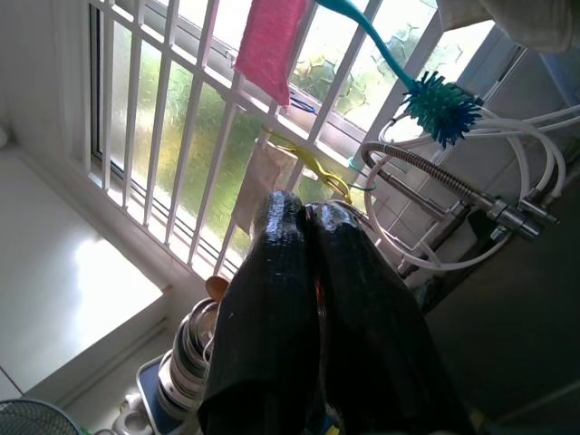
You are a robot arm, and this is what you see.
direct distance point (358, 175)–point (110, 120) (centimeters) = 77.6
real distance point (196, 401) to point (428, 215) (centimeters) = 78.9
point (196, 401) range from camera (centimeters) = 96.9
farther-by point (118, 207) vs point (428, 215) (centimeters) = 53.0
shallower of point (358, 175) and point (180, 373) = point (358, 175)
camera range to point (110, 120) (centimeters) = 105.0
distance from camera to point (180, 275) (centimeters) = 111.0
